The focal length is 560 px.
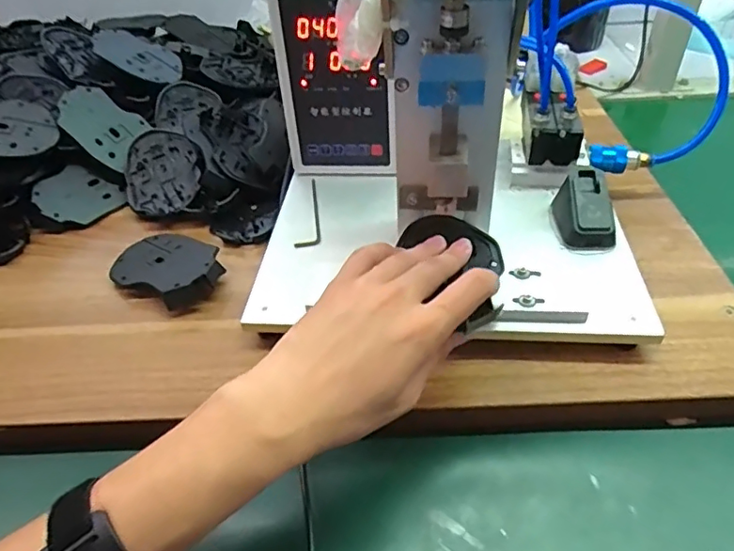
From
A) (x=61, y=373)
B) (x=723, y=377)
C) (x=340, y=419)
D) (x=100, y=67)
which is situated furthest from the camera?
(x=100, y=67)

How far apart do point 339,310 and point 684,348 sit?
26.7cm

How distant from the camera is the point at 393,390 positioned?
30.0 centimetres

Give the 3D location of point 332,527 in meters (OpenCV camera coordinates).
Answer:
(-0.022, 0.162, 0.359)

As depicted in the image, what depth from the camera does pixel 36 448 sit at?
401 mm

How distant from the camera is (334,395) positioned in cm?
28.8

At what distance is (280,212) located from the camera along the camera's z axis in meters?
0.52

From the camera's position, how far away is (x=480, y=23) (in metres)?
0.33

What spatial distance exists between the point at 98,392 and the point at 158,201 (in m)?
0.22

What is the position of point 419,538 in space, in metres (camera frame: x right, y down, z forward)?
(0.033, 0.164, 0.347)

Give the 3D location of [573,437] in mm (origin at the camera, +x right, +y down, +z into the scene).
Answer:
(143, 112, 384)

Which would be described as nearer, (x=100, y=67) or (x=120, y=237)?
(x=120, y=237)

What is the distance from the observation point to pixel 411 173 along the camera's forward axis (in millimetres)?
394

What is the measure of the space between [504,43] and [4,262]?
484mm

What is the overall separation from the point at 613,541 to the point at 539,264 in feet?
0.65

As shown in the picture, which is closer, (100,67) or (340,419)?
(340,419)

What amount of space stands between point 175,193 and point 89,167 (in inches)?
4.03

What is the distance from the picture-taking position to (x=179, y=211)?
55.7cm

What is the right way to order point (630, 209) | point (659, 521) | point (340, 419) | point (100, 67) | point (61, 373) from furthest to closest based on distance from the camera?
1. point (100, 67)
2. point (630, 209)
3. point (61, 373)
4. point (659, 521)
5. point (340, 419)

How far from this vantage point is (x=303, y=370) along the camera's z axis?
29.2 cm

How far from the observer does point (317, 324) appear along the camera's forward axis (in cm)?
30.8

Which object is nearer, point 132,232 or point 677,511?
point 677,511

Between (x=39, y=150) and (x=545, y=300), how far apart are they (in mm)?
512
